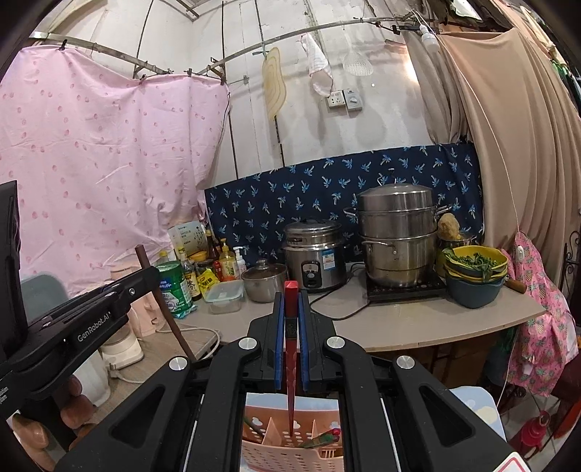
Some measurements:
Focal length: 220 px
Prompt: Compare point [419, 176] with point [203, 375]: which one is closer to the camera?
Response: Point [203, 375]

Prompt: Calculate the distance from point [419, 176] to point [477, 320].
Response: 68.2 cm

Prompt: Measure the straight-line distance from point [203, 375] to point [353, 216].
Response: 101.4 cm

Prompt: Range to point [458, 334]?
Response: 43.4 cm

